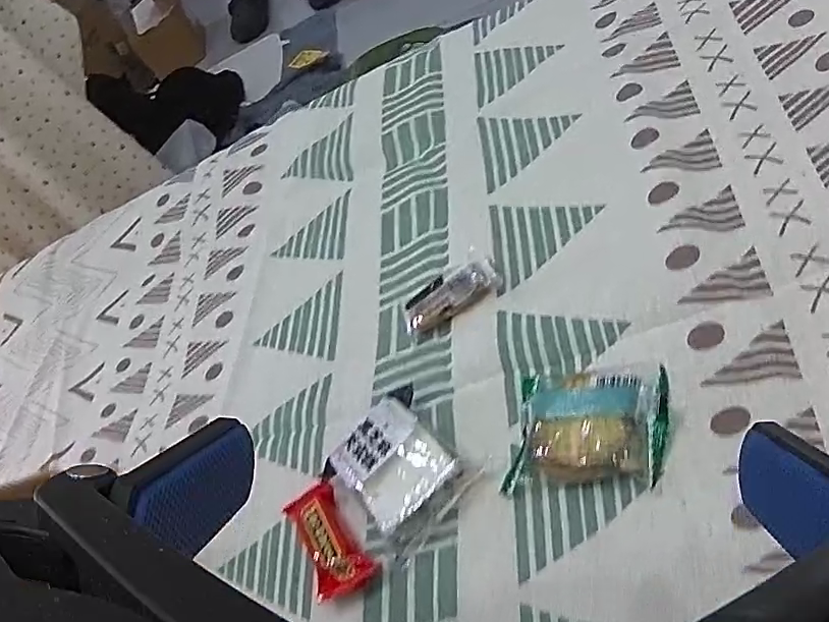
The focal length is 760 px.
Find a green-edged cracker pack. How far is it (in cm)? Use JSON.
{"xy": [591, 428], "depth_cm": 31.8}
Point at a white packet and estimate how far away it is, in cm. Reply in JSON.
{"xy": [392, 466], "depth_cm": 34.9}
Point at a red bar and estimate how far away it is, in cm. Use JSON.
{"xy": [331, 539], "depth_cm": 34.3}
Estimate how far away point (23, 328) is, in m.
0.668
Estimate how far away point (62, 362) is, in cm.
59.7
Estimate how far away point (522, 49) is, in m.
0.540
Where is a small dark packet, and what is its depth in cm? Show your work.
Position in the image: (451, 293)
Edges: (406, 324), (491, 268)
Apparent size = √((491 − 406)² + (324 − 268)²) = 102 px
Actual size ≈ 5.6 cm
Distance from the camera = focal length × actual size / apparent size = 760 × 5.6 / 102 = 41.7 cm
